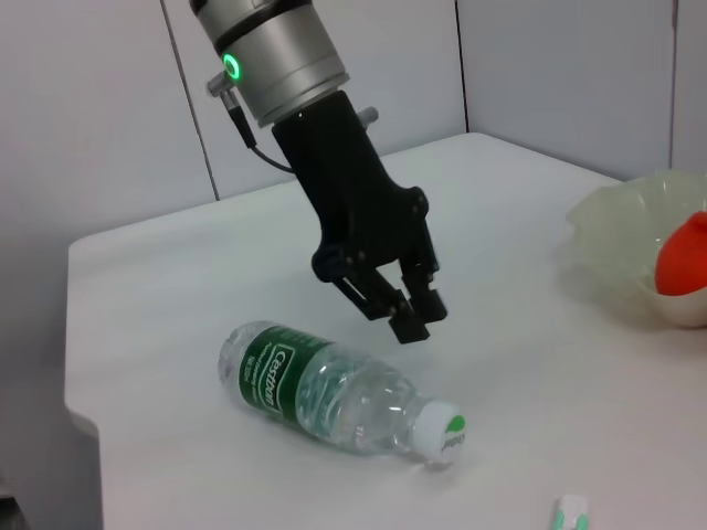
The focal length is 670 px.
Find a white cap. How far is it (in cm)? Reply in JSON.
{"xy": [440, 425], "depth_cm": 37.4}
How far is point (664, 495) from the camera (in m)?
0.355
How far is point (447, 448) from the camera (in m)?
0.381
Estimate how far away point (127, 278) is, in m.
0.728
